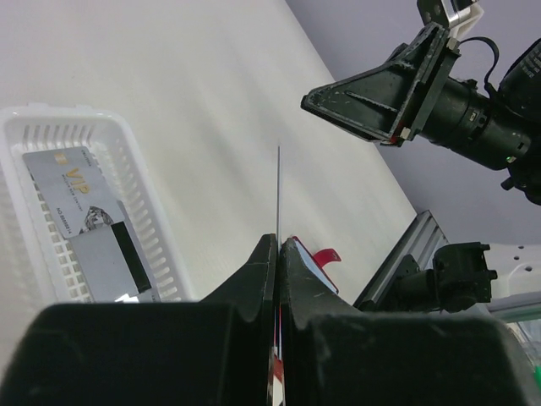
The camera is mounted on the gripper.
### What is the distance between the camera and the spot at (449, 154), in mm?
735 millimetres

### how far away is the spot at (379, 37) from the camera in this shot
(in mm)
732 millimetres

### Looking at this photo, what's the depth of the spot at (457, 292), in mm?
465 millimetres

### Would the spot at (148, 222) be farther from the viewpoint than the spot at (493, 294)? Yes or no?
no

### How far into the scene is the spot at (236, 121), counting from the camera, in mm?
484 millimetres

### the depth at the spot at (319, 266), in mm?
462 millimetres

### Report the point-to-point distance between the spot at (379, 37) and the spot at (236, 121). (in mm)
455 millimetres

